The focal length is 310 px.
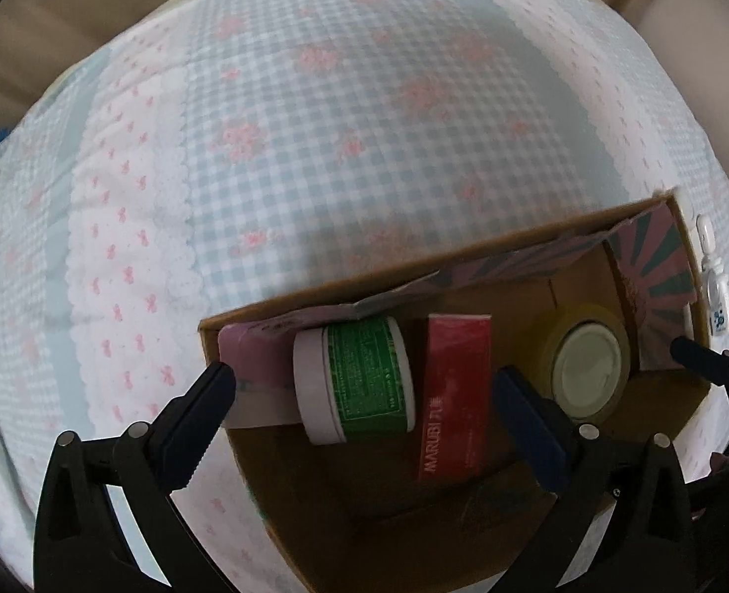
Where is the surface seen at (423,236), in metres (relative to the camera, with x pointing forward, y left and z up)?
(0.224, -0.044, 0.045)

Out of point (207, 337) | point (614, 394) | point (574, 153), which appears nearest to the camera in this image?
point (207, 337)

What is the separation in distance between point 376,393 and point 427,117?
0.232 m

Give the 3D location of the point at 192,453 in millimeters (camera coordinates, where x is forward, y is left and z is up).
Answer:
(72, 51, -47)

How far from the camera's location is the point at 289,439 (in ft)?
0.548

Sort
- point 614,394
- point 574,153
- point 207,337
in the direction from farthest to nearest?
point 574,153
point 614,394
point 207,337

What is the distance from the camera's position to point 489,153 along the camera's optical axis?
234mm

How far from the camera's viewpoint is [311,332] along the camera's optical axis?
162 mm

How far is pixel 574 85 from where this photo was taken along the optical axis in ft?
0.816

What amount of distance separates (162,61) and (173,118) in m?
0.139

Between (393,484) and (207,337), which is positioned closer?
(207,337)

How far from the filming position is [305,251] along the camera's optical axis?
0.221 metres

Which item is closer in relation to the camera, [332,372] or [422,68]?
[332,372]

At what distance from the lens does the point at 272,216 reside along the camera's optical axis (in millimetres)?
224

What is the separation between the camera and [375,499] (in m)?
0.197

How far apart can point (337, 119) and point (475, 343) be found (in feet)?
0.696

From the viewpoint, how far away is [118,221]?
221 millimetres

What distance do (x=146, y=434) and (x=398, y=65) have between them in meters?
0.340

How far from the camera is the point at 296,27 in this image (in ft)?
0.812

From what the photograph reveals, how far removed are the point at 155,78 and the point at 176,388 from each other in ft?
1.206

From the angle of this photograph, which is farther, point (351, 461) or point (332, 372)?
point (351, 461)

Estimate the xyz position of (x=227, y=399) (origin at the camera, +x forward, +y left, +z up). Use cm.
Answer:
(10.1, 5.1, -3.9)

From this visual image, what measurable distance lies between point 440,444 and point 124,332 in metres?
0.271
